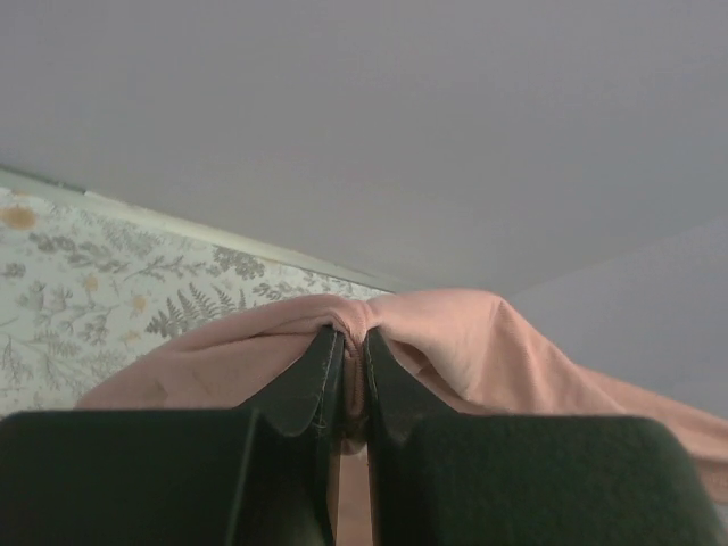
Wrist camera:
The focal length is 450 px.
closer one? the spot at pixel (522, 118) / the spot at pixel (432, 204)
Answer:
spot at pixel (522, 118)
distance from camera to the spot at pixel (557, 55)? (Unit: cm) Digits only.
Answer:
41.7
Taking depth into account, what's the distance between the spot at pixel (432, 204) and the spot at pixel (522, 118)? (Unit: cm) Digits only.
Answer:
17.8
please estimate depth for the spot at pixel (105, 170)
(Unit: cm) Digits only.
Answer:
54.0
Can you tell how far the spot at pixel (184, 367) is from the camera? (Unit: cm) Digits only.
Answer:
14.1
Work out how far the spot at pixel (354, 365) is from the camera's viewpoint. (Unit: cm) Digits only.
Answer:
12.4
